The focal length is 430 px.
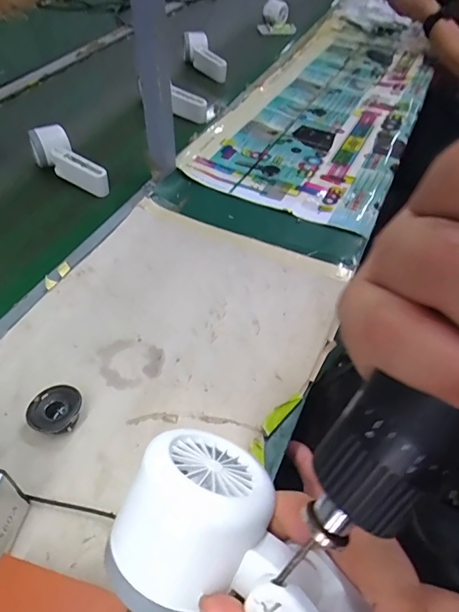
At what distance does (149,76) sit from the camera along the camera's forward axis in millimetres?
585

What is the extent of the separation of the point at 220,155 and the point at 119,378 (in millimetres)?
484

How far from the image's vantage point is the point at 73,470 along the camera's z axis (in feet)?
1.29

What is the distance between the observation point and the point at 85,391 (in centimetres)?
44.4

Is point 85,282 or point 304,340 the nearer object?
point 304,340

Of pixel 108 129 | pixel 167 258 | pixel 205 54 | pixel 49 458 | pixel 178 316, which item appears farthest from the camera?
pixel 205 54

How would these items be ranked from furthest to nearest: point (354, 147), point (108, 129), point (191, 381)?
point (354, 147), point (108, 129), point (191, 381)

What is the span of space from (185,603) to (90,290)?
43.3 cm

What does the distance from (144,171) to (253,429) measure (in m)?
0.47

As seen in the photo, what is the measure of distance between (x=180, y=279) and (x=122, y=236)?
11.7cm

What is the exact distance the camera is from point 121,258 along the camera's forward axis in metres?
0.57

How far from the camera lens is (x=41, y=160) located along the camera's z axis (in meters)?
0.71

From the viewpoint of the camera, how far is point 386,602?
0.14 metres

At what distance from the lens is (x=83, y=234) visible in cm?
72.3

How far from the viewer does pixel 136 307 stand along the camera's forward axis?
1.706ft

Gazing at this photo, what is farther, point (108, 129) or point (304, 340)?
point (108, 129)

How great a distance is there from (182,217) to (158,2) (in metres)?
0.27

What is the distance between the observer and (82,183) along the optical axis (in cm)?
69.0

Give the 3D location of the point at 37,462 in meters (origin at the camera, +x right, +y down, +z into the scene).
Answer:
(-0.179, 0.145, 0.398)

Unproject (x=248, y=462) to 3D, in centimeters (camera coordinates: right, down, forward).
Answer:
(0.8, 6.8, 18.5)

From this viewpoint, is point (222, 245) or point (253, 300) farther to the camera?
point (222, 245)

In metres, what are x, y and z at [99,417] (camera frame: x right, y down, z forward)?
(-0.130, 0.112, 0.426)

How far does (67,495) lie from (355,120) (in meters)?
0.85
